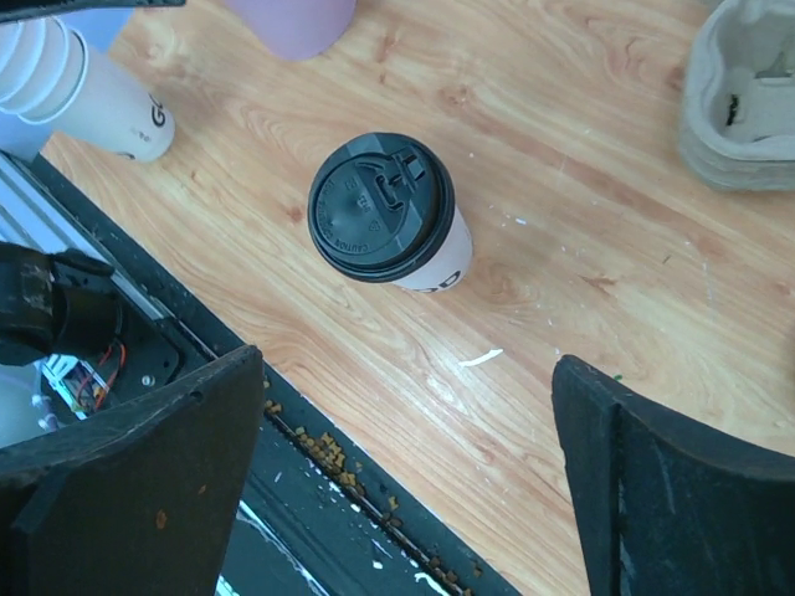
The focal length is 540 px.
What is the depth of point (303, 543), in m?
0.41
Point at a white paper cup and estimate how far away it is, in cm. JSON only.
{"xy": [113, 117], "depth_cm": 46.7}
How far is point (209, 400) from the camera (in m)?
0.11
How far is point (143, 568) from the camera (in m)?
0.09
